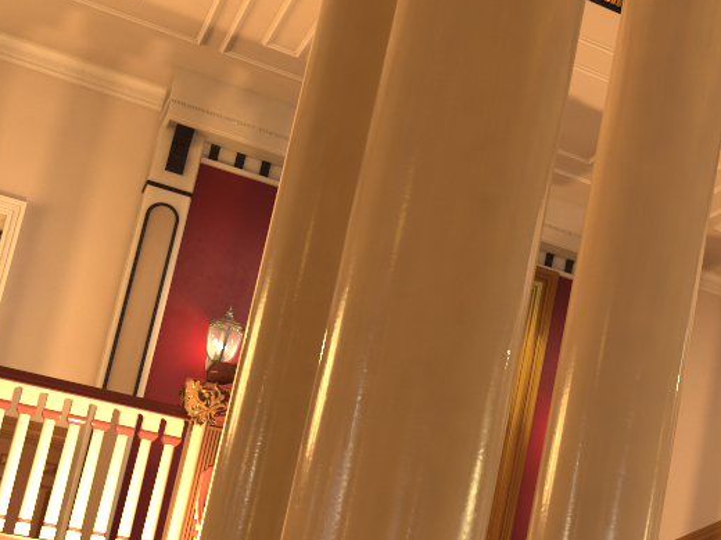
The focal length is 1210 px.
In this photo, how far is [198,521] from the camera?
6.79 meters

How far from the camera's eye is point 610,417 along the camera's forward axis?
305 cm

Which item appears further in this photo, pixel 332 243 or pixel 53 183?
pixel 53 183

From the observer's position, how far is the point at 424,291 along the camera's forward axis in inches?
81.2

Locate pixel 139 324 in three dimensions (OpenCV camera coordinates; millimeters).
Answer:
(-1832, 493, 10819)

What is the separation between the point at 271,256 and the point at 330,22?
0.61 m

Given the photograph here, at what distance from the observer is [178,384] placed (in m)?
10.9

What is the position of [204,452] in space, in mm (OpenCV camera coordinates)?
(-878, 1060, 7193)

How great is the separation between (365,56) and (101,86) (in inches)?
348

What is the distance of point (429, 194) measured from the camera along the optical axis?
6.95 ft

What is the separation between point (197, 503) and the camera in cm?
706

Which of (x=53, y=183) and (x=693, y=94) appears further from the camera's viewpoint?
(x=53, y=183)

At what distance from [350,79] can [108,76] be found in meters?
8.87

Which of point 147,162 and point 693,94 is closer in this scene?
point 693,94

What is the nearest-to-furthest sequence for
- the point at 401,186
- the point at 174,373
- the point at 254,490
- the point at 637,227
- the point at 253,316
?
the point at 401,186, the point at 254,490, the point at 253,316, the point at 637,227, the point at 174,373

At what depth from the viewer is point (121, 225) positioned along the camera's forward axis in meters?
11.3

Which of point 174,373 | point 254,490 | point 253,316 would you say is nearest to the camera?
point 254,490

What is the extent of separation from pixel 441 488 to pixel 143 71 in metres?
9.84

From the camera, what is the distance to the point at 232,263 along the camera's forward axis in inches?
444

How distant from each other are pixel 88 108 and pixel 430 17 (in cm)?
960

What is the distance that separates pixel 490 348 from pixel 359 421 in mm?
257

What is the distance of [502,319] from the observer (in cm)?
211

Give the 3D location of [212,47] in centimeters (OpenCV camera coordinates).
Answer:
(-117, -178, 1062)
